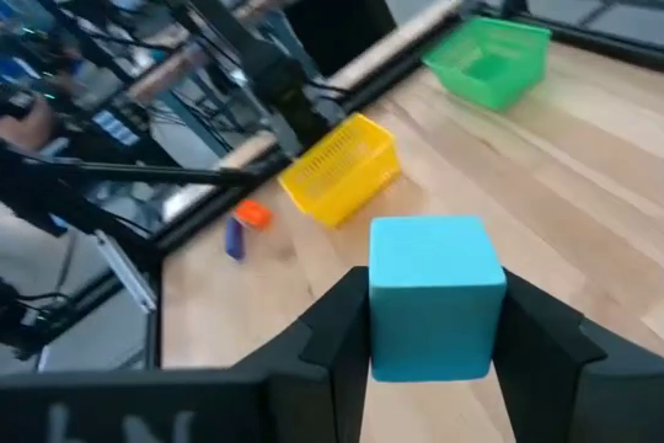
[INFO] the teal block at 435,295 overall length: 4.2 centimeters.
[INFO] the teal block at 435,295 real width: 2.9 centimeters.
